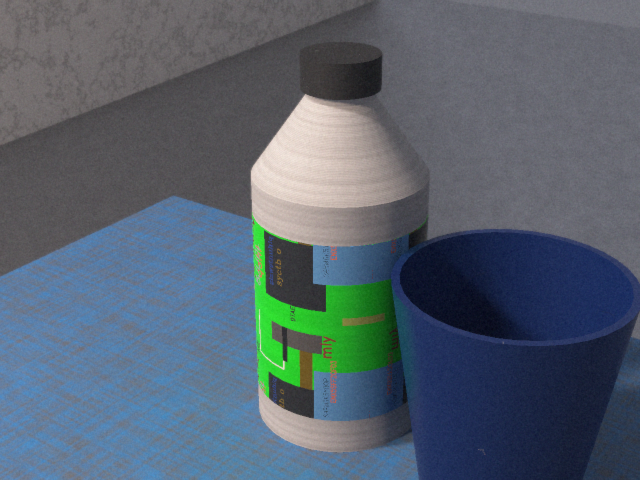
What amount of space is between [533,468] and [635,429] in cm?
9.2

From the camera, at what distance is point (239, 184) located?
3.03m

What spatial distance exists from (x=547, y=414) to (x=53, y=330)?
0.26m

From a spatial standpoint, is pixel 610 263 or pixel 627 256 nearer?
pixel 610 263

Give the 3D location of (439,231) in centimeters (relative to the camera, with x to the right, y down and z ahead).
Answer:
(31.8, -2.3, 273.0)

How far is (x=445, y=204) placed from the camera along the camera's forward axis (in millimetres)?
2891

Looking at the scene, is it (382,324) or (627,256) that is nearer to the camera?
(382,324)

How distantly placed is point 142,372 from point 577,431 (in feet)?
0.66

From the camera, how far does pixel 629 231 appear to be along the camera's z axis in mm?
2725

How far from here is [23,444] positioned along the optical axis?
410mm

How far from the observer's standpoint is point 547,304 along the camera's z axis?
39.0 cm

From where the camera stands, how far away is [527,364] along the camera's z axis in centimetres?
31.9

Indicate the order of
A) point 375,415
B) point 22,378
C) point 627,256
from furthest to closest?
point 627,256 → point 22,378 → point 375,415

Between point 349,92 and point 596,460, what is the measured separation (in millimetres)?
173

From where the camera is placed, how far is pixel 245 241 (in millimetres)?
578

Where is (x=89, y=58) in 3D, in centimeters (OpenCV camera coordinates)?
(-80.7, -63.6, 359.1)

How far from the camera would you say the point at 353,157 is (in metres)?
0.36
